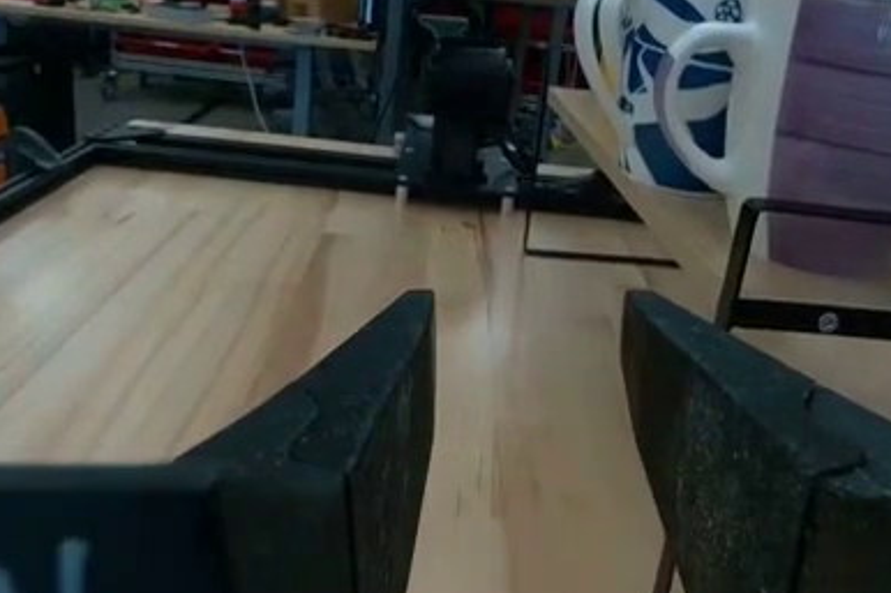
From the end effector fingertips to the mugs at pixel (878, 125) it is 7.7 inches.
